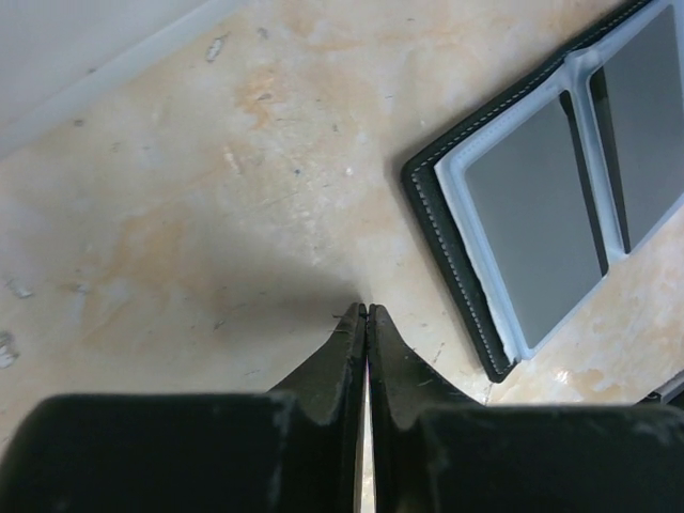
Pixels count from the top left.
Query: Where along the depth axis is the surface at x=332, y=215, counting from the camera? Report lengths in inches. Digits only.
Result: 5.5
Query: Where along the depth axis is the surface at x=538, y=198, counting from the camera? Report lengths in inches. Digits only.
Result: 6.3
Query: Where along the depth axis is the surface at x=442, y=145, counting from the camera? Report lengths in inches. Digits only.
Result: 5.6
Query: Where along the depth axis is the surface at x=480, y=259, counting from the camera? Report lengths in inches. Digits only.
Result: 6.1
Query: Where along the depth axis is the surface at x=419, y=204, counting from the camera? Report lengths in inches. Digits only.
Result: 5.7
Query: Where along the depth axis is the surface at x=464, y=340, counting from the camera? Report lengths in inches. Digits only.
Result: 7.1
